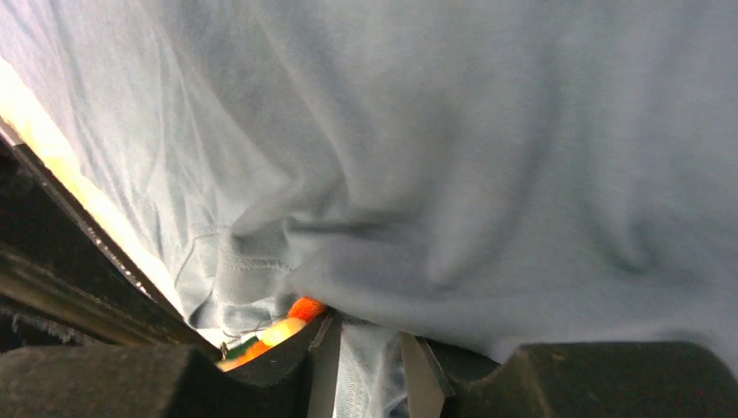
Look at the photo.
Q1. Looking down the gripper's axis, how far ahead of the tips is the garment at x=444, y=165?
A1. 8 millimeters

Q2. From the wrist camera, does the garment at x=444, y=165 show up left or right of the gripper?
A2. right

